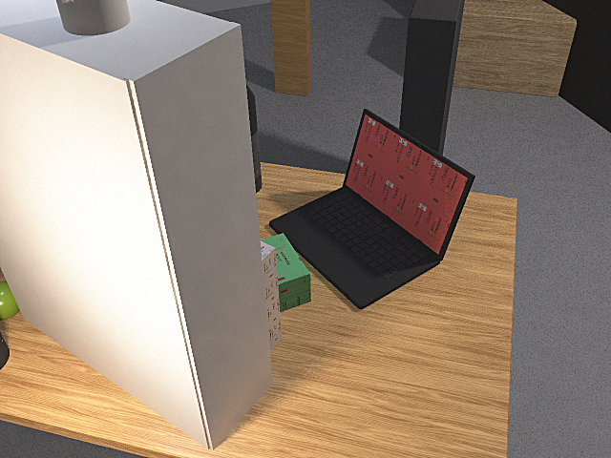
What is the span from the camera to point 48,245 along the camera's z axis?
92.4 centimetres

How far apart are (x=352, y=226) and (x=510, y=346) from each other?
16.27 inches

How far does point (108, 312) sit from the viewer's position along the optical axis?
0.928 metres

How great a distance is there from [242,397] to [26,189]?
44.6 cm

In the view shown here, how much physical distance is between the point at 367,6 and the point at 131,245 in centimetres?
389.8

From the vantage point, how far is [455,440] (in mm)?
998

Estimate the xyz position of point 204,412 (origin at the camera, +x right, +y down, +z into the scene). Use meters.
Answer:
(-0.146, 0.266, 0.928)

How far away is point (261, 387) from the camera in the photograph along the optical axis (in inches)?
41.46

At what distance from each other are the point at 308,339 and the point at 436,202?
0.375 metres

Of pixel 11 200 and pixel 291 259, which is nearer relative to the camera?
pixel 11 200

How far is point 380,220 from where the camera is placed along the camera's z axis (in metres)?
1.385

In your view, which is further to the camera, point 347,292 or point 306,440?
point 347,292

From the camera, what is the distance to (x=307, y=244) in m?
1.333

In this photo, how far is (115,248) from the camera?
0.793 m

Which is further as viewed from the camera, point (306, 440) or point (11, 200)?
point (306, 440)

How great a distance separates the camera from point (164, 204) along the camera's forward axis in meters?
0.683

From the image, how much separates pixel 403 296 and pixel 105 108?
0.757m

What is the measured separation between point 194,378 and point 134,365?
0.509 ft

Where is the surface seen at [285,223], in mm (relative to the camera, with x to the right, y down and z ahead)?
(-42, -11, 1386)

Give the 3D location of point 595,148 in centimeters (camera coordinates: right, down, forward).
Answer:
(134.0, -37.3, 296.2)

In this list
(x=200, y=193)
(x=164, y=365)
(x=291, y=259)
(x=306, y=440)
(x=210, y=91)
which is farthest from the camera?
(x=291, y=259)

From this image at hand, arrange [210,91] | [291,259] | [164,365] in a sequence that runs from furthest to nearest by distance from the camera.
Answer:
[291,259]
[164,365]
[210,91]

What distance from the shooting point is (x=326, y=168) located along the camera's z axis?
288.6 centimetres
